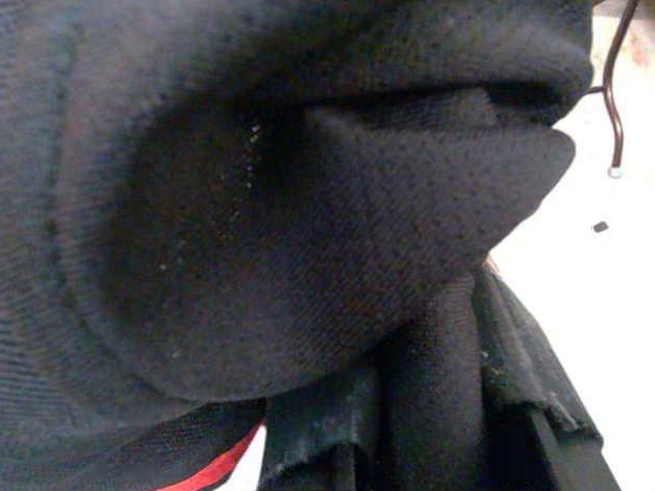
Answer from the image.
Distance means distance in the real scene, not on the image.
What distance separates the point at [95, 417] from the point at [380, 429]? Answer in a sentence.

The Euclidean distance from the point at [95, 417] to the point at [380, 429] measures 4.1 centimeters.

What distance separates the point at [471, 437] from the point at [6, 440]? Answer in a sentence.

The Euclidean distance from the point at [471, 437] to the point at [6, 440] measures 6.9 centimeters.

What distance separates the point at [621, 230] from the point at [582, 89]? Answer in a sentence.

The Euclidean distance from the point at [621, 230] to the point at [582, 89] measures 103.5 centimeters.

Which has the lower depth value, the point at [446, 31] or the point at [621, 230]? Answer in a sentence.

Of the point at [446, 31] and the point at [621, 230], the shallower in depth is the point at [446, 31].

